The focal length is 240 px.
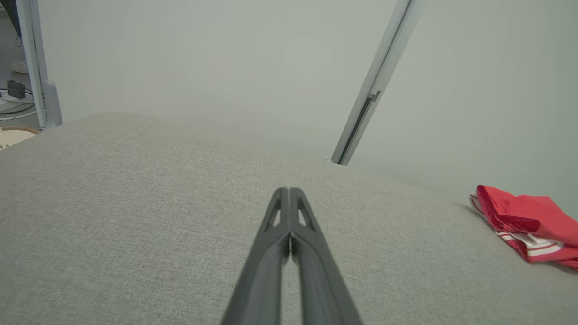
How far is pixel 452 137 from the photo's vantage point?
0.751 m

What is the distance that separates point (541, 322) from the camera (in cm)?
25.3

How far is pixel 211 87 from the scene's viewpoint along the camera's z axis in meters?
0.742

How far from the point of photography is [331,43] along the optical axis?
675 millimetres

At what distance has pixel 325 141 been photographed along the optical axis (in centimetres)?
80.3

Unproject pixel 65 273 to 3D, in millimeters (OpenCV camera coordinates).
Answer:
(-171, 85, 171)

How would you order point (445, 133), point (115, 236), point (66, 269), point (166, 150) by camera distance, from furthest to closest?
1. point (445, 133)
2. point (166, 150)
3. point (115, 236)
4. point (66, 269)

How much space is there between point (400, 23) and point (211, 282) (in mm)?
753

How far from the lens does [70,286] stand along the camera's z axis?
16.5 centimetres

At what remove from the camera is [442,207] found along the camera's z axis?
455 millimetres

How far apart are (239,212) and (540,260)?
0.498 meters

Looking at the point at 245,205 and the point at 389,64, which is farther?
the point at 389,64

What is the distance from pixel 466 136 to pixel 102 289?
3.068 ft

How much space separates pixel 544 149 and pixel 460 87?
0.395m

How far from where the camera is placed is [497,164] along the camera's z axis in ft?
2.546

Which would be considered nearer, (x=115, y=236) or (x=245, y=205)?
(x=115, y=236)

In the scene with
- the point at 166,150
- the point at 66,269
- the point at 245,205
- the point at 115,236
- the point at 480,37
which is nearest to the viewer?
the point at 66,269

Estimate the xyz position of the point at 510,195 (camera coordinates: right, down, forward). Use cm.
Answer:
(45.1, 6.7, 45.1)

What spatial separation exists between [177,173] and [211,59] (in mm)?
512

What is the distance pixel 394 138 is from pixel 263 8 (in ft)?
1.780

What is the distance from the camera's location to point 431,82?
0.687m

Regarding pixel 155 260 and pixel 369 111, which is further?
pixel 369 111

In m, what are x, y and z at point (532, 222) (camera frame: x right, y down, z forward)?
(0.423, 0.103, 0.378)
